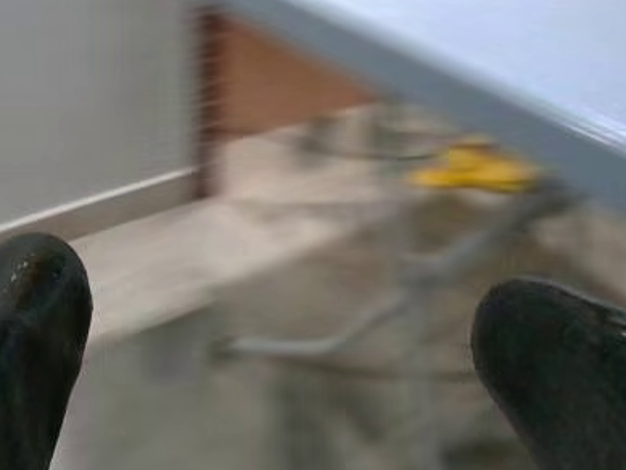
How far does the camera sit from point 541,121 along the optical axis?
432 mm

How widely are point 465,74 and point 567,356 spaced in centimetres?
40.6

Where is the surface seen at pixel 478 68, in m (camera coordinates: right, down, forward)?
(0.114, -0.116, 0.475)

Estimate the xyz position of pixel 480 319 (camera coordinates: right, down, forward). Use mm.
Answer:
(27, 14, 111)

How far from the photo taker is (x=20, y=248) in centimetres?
9.2

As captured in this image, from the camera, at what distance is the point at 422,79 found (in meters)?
0.490

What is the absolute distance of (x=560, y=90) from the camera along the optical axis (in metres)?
0.458

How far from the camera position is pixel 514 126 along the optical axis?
0.447m

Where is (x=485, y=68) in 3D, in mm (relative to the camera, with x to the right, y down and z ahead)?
(119, -116, 476)

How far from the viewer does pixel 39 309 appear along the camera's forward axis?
0.259ft

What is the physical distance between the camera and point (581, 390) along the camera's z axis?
8.2 cm

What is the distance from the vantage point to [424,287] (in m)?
0.828

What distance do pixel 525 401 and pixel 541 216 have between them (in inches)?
28.43

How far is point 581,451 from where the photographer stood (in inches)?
3.22
